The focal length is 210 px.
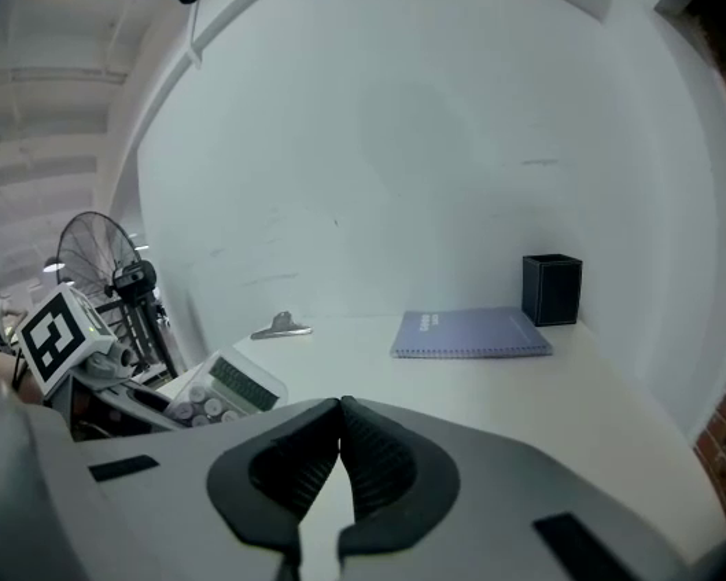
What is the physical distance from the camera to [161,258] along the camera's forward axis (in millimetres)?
995

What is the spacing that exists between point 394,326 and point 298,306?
0.33 meters

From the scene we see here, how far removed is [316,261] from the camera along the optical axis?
58.3 centimetres

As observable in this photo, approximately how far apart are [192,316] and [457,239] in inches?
53.19

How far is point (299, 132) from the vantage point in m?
0.49

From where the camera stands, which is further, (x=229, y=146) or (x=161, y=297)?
(x=161, y=297)

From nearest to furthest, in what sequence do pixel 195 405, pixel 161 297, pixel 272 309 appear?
pixel 195 405 → pixel 272 309 → pixel 161 297

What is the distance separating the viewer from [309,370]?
360 mm

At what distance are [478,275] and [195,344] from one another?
1.52 m

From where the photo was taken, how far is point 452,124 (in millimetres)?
378

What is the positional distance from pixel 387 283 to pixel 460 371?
287 millimetres

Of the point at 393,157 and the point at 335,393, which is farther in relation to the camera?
the point at 393,157

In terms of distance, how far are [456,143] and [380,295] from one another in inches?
15.88

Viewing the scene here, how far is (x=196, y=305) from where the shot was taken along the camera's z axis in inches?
36.41

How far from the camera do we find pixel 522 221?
15.27 inches

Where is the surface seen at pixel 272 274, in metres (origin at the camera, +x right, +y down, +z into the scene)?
(-0.305, -0.057, 0.657)

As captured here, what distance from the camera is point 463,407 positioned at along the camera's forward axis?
22.9cm

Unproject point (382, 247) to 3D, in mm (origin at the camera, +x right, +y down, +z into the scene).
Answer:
(48, -105, 509)

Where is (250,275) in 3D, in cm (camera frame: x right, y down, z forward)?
(-41.6, -5.7, 69.9)

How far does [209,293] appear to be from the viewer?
842 mm

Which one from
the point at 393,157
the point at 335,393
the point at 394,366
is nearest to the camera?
the point at 335,393

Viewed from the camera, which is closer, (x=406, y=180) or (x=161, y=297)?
(x=406, y=180)

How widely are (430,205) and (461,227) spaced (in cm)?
8.5
